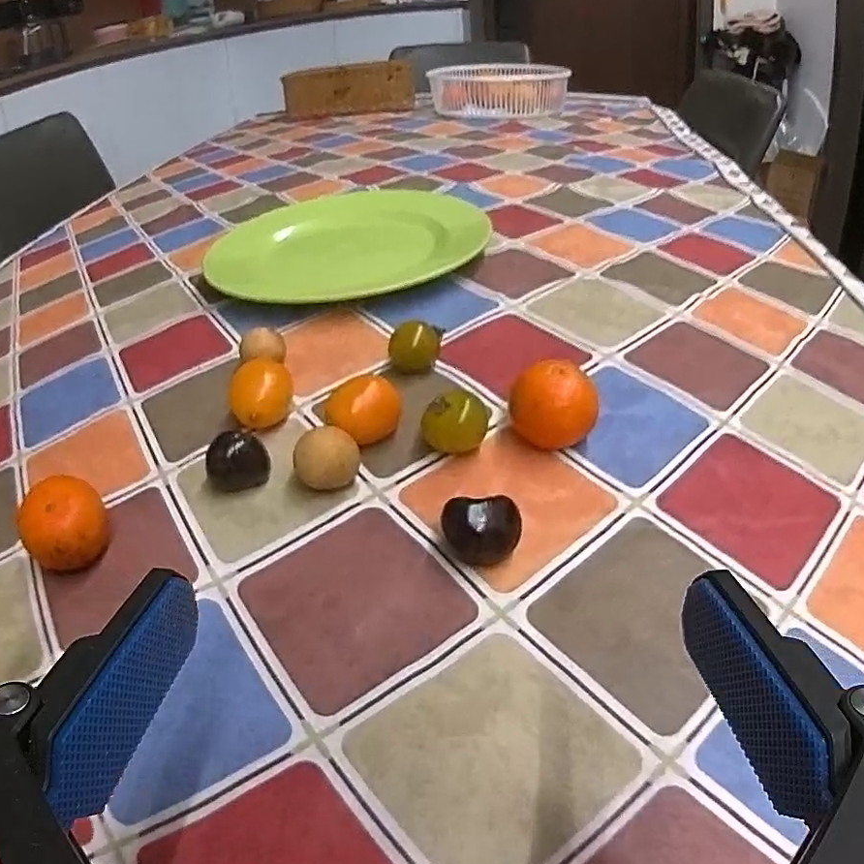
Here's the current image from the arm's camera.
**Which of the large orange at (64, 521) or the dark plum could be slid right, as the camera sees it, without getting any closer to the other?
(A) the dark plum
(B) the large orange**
A

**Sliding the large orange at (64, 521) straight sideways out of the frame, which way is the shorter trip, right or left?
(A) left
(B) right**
A

